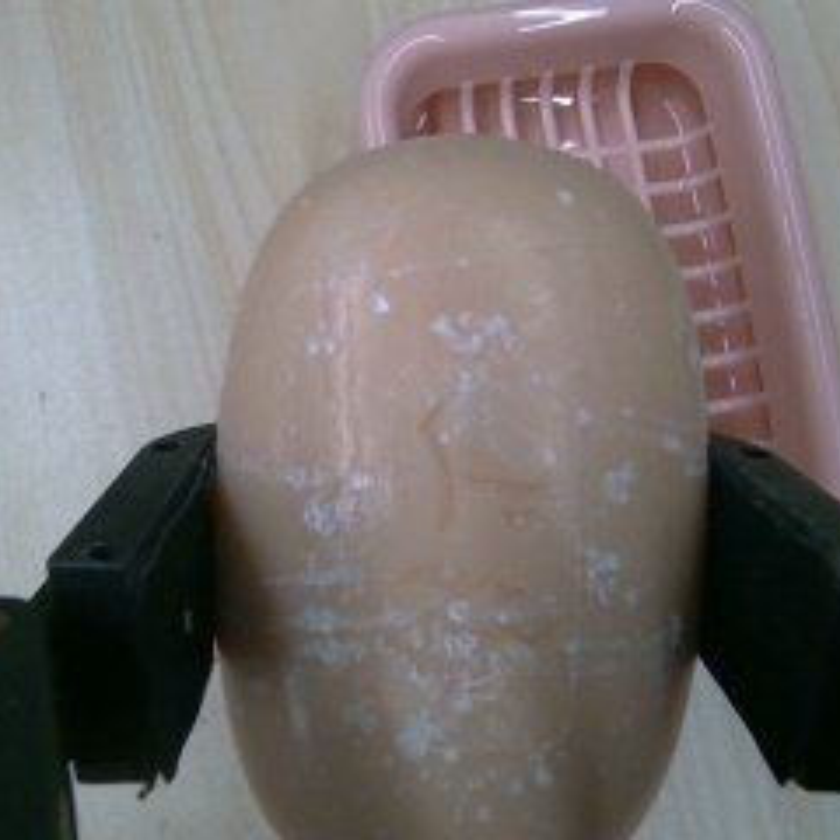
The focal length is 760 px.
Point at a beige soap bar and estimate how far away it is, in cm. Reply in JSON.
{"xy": [460, 505], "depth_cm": 6.7}
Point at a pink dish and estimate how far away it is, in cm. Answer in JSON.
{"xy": [628, 82], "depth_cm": 15.9}
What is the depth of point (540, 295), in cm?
6.9
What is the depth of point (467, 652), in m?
0.067
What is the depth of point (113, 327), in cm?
17.8
